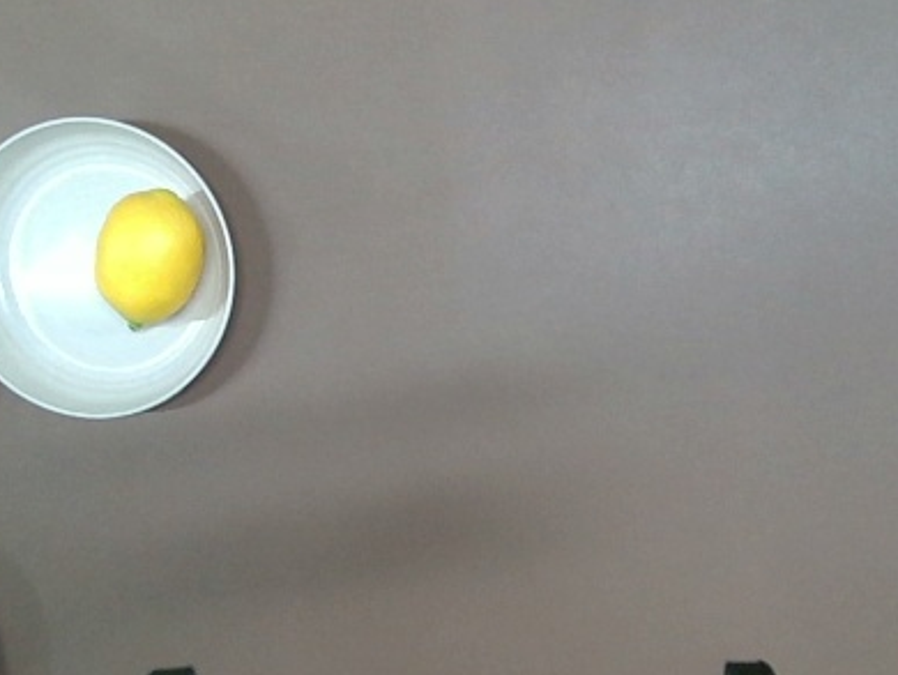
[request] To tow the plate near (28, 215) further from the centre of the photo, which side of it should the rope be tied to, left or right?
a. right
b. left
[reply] b
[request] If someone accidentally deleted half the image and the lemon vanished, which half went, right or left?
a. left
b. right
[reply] a
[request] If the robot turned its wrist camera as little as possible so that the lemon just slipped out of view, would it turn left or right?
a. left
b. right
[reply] b
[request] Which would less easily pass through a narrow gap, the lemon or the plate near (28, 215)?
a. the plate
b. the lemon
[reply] a
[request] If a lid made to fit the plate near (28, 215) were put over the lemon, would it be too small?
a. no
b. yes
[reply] a
